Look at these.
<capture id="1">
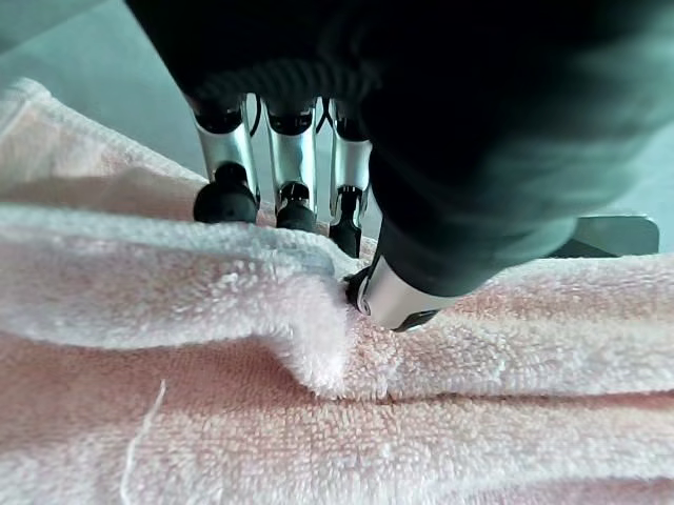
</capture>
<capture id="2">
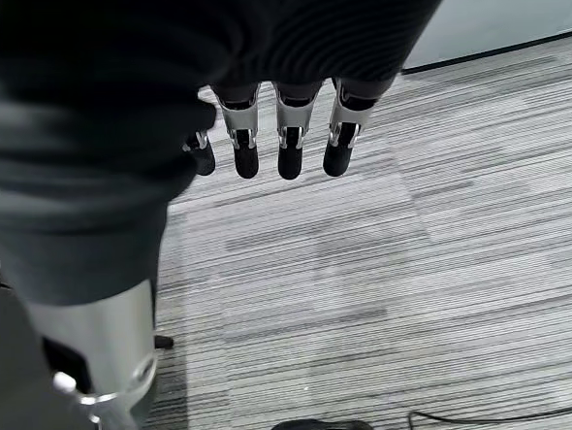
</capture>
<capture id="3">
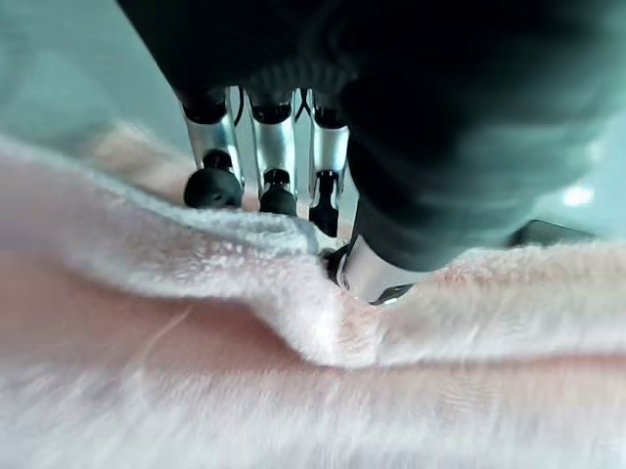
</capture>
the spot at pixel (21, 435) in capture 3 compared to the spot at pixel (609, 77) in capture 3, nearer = the spot at pixel (609, 77) in capture 3
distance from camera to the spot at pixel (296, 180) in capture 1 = 15 cm
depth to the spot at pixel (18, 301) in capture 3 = 14 cm
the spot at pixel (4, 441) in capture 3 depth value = 13 cm
